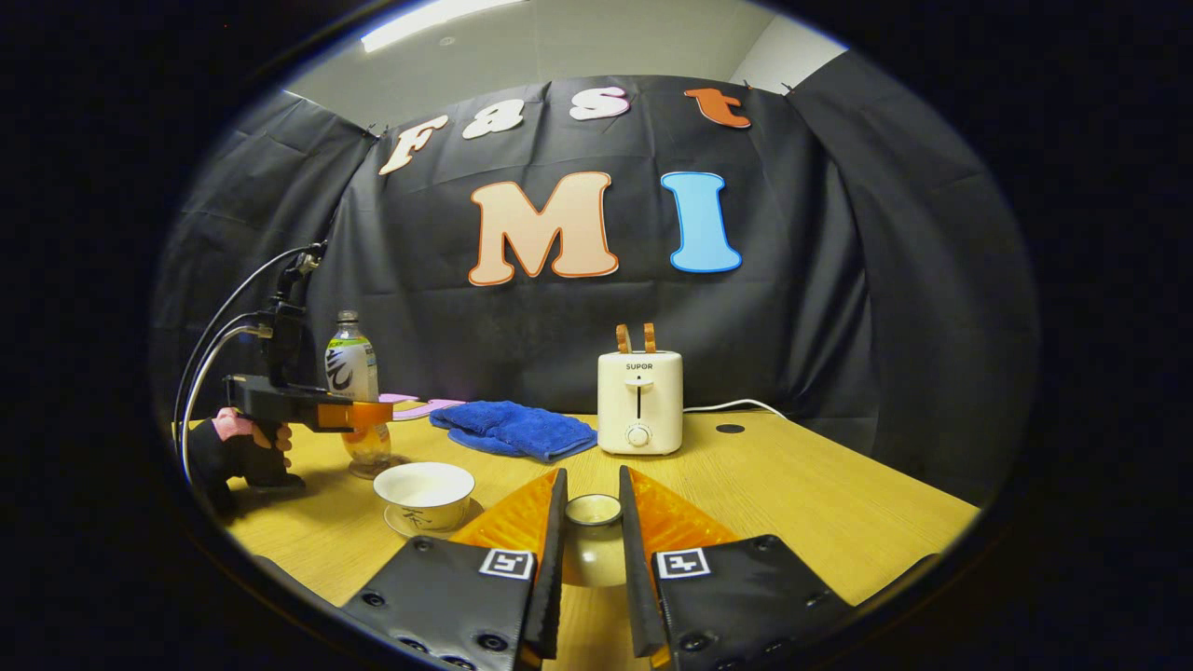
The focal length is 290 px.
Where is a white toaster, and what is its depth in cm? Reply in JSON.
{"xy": [639, 378], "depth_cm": 40.6}
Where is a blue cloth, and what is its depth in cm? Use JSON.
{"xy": [499, 427], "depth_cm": 48.7}
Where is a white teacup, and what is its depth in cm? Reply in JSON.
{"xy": [424, 487], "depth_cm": 20.1}
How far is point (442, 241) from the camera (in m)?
0.76
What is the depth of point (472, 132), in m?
0.75
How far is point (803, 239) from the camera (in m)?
0.59
